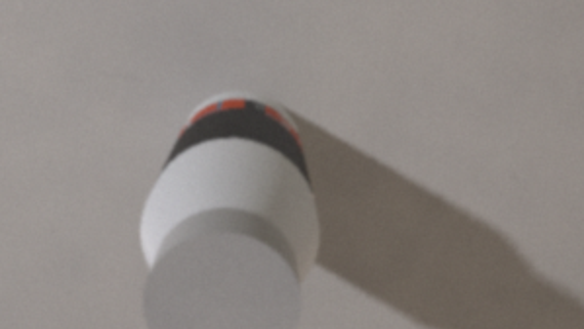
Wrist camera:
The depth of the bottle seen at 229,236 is 119 mm.
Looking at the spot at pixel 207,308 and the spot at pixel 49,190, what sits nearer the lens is the spot at pixel 207,308.
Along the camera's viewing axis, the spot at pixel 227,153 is 149 mm out.
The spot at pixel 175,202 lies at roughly 141 mm from the camera.
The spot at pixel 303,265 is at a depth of 146 mm.
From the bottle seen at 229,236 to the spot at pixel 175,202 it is 26 mm.
